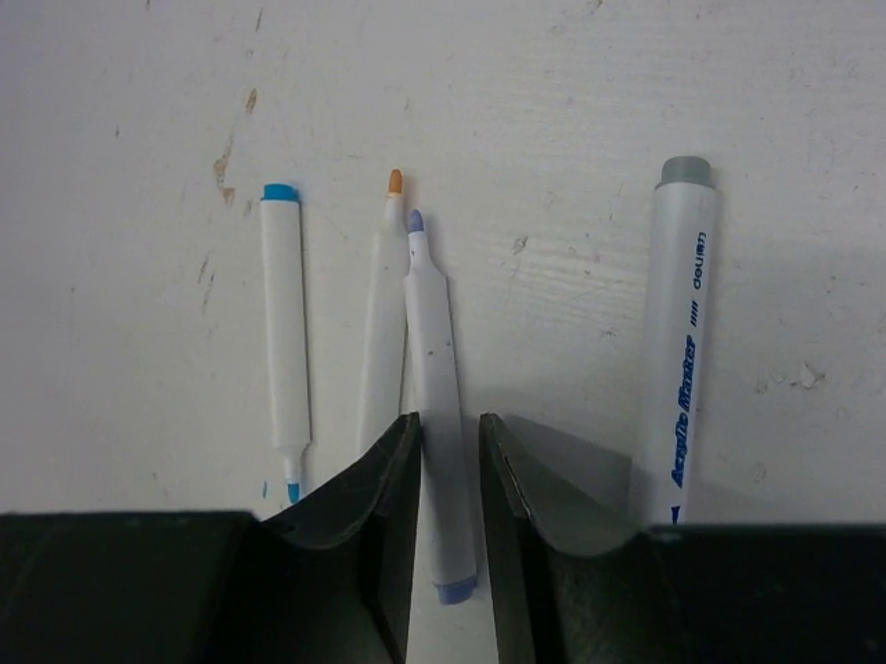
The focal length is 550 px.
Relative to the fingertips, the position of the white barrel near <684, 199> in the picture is higher.
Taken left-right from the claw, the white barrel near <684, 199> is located 0.051 metres to the right.
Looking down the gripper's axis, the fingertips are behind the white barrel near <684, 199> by 0.017 metres.
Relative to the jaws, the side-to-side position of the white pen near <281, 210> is 0.059 metres to the left.
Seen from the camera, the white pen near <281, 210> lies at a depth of 0.191 metres.
